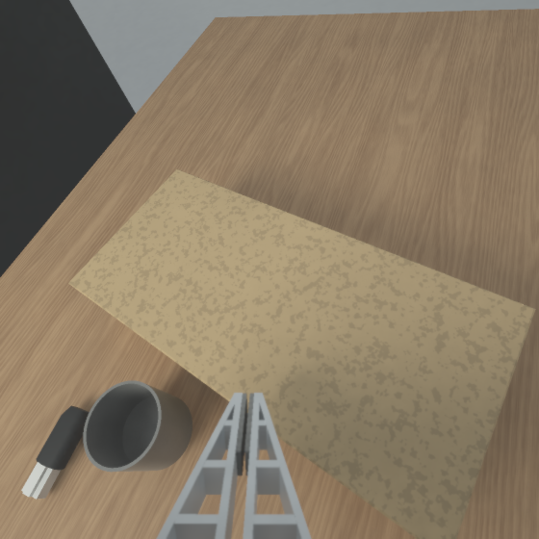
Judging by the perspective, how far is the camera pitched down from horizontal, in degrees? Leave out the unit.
58
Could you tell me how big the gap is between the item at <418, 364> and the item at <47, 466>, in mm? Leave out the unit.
54
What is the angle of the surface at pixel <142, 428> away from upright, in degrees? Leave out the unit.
90
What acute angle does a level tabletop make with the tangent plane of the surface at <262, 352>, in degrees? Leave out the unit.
0
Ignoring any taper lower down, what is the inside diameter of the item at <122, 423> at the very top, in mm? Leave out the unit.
37
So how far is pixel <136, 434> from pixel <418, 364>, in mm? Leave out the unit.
154
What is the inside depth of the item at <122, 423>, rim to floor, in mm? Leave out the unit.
31
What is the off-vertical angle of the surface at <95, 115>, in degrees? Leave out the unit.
0
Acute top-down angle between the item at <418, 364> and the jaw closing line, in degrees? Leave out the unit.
34
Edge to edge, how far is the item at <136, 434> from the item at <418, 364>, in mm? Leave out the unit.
17
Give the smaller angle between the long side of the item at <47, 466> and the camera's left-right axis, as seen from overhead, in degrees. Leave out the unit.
71
